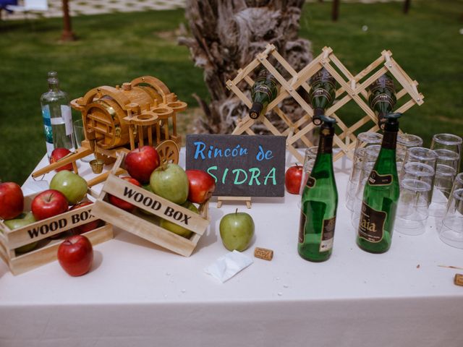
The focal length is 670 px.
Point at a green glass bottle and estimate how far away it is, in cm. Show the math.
Location: (319, 202)
Edges: (313, 261), (328, 118)
Size in pixels = √((328 − 313)² + (261 − 118)²) = 144 px
Physical size ≈ 28.5 cm
Distance = focal length × physical size / size in pixels = 670 × 28.5 / 144 = 132.6 cm
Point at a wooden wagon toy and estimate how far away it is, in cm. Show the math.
Location: (126, 122)
Edges: (32, 174), (182, 102)
Size in pixels = √((182 − 32)² + (174 − 102)²) = 166 px
Physical size ≈ 39.9 cm
Distance = focal length × physical size / size in pixels = 670 × 39.9 / 166 = 161.0 cm
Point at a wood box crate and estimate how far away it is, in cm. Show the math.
Location: (153, 208)
Edges: (101, 191), (200, 237)
Size in pixels = √((200 − 101)² + (237 − 191)²) = 109 px
Physical size ≈ 21.3 cm
Distance = focal length × physical size / size in pixels = 670 × 21.3 / 109 = 130.9 cm
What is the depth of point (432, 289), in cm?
127.6
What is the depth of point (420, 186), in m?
1.427
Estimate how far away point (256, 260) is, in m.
1.339
